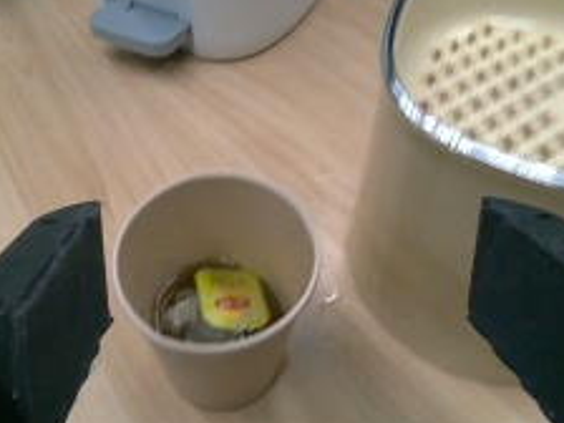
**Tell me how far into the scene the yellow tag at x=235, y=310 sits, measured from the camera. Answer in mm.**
228 mm

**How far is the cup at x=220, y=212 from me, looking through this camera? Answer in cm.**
22.5 cm

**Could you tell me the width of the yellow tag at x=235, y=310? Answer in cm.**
2.7 cm

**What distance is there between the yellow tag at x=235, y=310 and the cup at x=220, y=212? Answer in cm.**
4.1 cm

